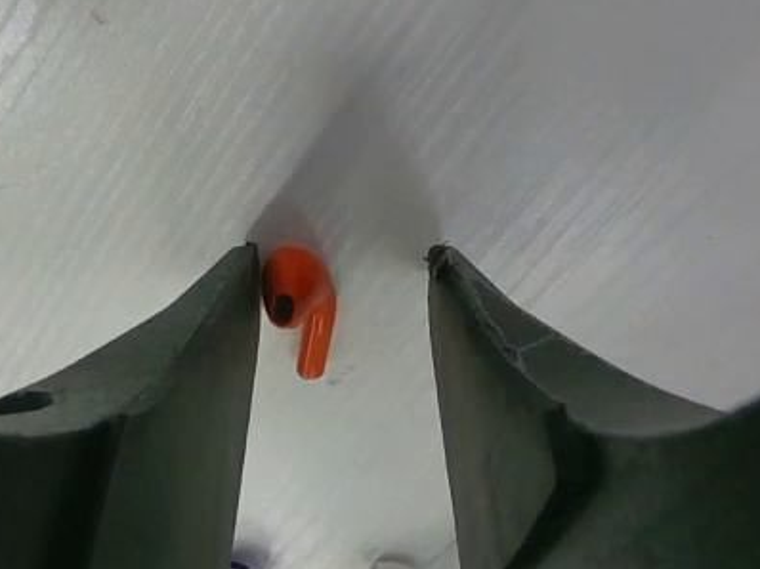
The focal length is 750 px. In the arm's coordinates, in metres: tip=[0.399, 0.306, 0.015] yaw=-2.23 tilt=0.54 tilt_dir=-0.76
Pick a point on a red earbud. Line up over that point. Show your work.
Red earbud: at (293, 291)
Where the gripper would land: (343, 254)
Gap right in the image: about -0.010 m
Gap up in the image: about -0.005 m
Image right, in the arm's axes = (cos(yaw), sin(yaw)) = (cos(-2.23), sin(-2.23)) = (-0.612, -0.790)
Image up, in the arm's axes = (-sin(yaw), cos(yaw)) = (0.790, -0.612)
Move = gap right * image right + gap up * image up = -0.010 * (-0.612, -0.790) + (-0.005) * (0.790, -0.612) = (0.002, 0.011) m
Target = tip + move = (0.399, 0.306) + (0.002, 0.011) = (0.401, 0.317) m
Length of the move = sqrt(0.002^2 + 0.011^2) = 0.011 m
Lined up already (within 0.02 m)? 0.011 < 0.02, so yes
